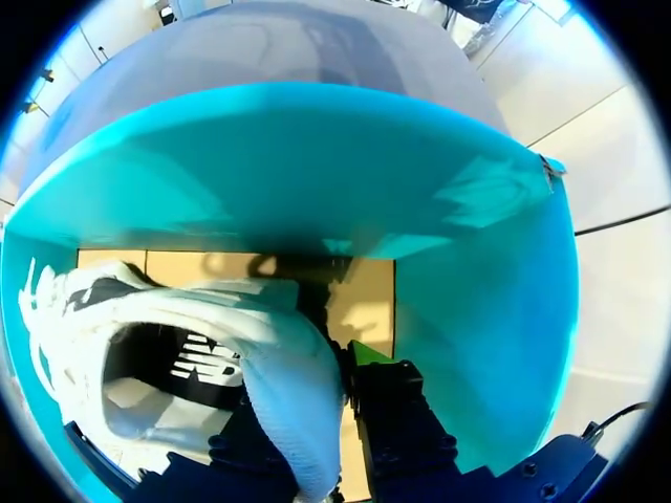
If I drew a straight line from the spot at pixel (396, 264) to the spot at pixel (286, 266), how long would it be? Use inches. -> Roughly 3.2 inches in a straight line.
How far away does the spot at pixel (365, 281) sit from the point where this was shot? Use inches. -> The depth is 6.4 inches.
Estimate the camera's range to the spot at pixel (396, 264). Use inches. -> About 6.5 inches.
